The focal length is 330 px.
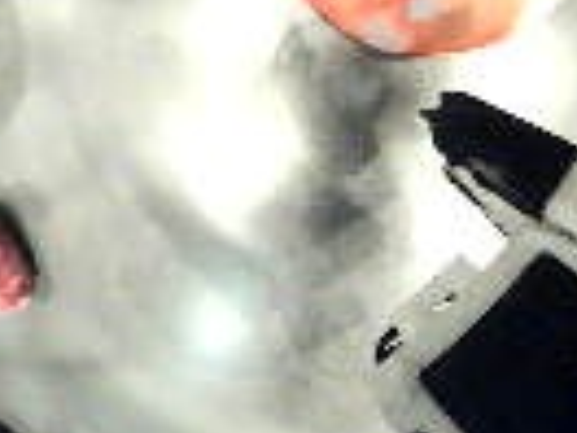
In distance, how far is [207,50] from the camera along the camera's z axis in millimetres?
109

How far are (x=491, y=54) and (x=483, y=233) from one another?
0.069 metres

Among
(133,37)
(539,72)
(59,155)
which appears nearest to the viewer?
(539,72)

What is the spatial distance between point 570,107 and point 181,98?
0.152 m

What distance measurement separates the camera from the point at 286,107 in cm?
11.2

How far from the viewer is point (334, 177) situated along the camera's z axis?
11.8cm

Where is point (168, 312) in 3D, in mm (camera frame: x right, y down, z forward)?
(-55, 46, 155)

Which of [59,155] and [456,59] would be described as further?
[59,155]

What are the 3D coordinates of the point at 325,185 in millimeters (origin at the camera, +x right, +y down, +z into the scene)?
(13, -11, 120)

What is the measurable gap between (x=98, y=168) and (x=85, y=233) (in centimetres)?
3.5

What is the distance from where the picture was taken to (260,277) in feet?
0.456

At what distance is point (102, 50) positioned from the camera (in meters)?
0.116

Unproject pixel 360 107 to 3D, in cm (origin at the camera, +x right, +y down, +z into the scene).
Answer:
(2.5, -3.7, 10.8)

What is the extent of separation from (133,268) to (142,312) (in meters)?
0.024

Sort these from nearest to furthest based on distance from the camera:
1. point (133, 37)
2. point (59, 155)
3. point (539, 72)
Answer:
point (539, 72) → point (133, 37) → point (59, 155)

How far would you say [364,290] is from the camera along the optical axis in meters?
0.134

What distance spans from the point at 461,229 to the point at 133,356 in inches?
6.71

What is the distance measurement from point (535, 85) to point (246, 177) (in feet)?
0.376

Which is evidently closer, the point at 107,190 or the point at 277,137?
the point at 277,137

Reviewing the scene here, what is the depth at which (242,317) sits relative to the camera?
0.148 m

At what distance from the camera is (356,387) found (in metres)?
0.156

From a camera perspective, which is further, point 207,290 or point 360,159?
point 207,290

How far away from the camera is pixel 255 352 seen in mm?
155
